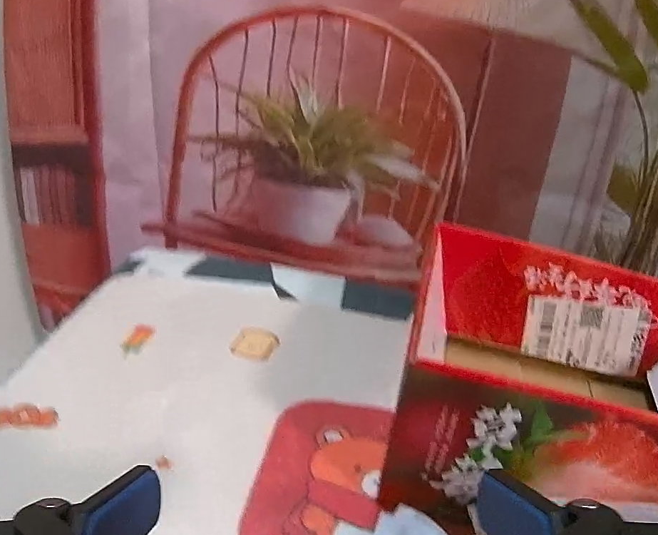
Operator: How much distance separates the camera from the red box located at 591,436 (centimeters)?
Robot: 27.5 cm
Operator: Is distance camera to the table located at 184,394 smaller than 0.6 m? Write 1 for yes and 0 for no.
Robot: 1
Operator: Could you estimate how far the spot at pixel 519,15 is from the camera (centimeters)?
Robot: 59.9 cm
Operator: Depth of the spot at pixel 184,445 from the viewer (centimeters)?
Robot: 37.8 cm
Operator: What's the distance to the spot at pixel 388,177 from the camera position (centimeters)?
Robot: 73.8 cm
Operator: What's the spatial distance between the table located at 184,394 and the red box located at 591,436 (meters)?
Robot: 0.322 m
